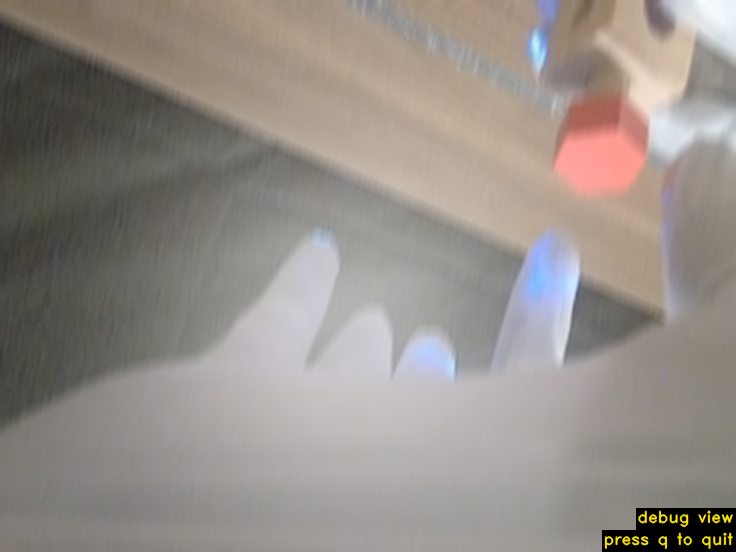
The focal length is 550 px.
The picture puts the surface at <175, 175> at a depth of 608 mm.
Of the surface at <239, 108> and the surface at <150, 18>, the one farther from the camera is the surface at <239, 108>.
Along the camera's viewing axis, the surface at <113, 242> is 586 mm out.
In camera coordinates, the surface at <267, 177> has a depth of 626 mm.
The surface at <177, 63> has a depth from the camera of 553 mm.
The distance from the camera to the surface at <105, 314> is 573 mm.
